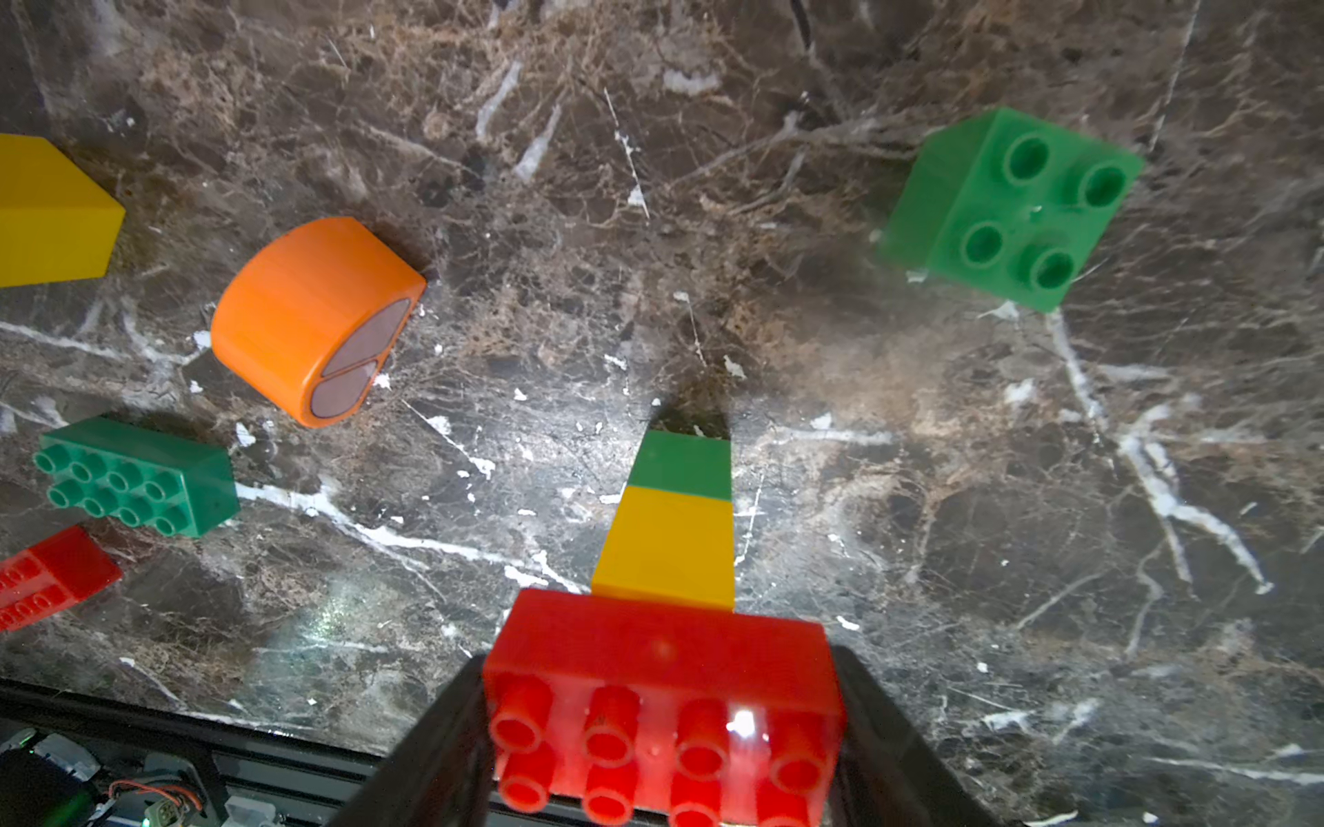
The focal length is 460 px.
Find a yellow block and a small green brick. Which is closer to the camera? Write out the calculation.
Yellow block: at (669, 553), depth ~ 11.5 cm
Small green brick: at (683, 463), depth ~ 15.1 cm
Compare the depths: 11.5 < 15.1
Answer: yellow block
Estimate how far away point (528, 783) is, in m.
0.082
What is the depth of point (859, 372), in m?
0.155
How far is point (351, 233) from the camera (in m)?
0.150
